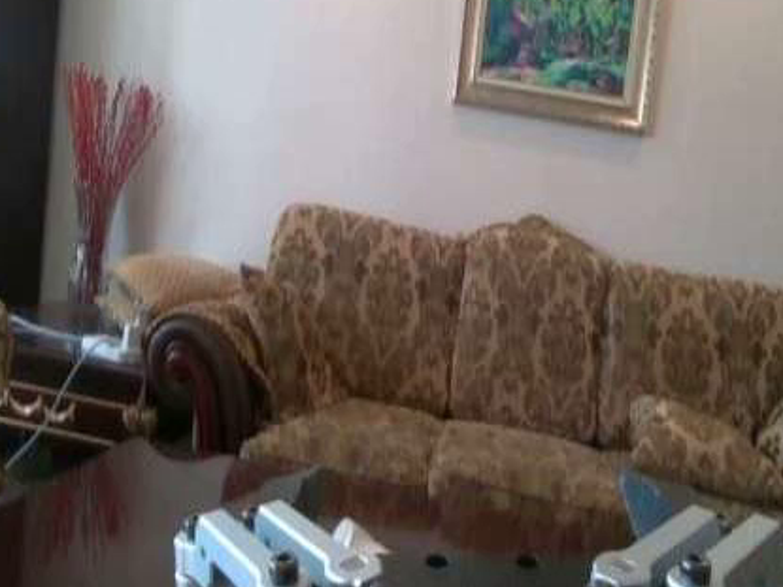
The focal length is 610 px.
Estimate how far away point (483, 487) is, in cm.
158.6
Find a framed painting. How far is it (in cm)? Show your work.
Position in the image: (563, 4)
Edges: (467, 3), (656, 24)
Size in the image = √((656 - 467)² + (24 - 3)²) = 190 px
Actual size ≈ 76.4 cm
Depth = focal length × actual size / size in the image = 610 × 76.4 / 190 = 245.3 cm
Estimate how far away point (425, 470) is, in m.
1.691
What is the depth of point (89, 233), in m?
2.464
